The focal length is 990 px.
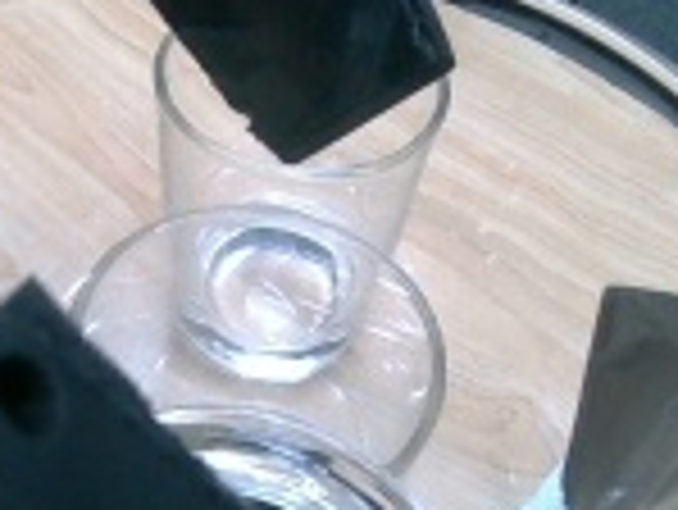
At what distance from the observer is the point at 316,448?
5.37 inches

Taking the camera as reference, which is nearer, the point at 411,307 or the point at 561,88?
the point at 561,88

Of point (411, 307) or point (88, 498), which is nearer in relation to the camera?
point (88, 498)

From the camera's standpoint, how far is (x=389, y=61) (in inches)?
3.88

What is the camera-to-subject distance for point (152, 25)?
0.096 m

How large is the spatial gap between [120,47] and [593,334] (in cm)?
5.3

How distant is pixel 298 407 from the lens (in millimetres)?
133

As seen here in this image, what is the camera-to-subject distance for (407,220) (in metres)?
0.110

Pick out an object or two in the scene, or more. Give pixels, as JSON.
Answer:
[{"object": "small glass", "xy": [298, 198]}]

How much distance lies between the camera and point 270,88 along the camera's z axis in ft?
0.331

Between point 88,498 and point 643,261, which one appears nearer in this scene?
point 88,498

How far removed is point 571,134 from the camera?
9.5 cm

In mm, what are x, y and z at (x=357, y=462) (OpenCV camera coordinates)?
(2, 28, 134)

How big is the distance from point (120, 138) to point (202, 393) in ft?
0.139

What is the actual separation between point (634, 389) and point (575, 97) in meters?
0.026

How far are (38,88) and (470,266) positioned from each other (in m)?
0.048

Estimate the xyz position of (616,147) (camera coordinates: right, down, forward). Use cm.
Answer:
(2.4, -0.9, 9.3)

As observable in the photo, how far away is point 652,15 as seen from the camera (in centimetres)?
170.4
